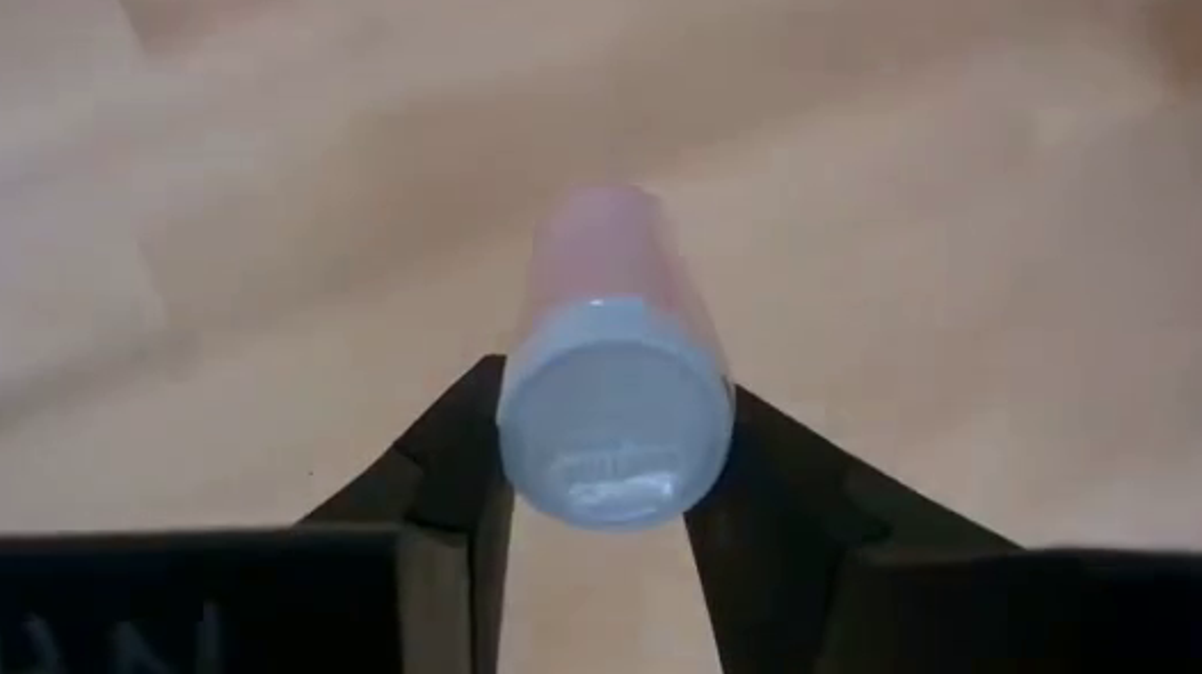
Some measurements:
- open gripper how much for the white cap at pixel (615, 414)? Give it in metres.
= 0.026
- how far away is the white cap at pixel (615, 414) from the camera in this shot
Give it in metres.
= 0.081
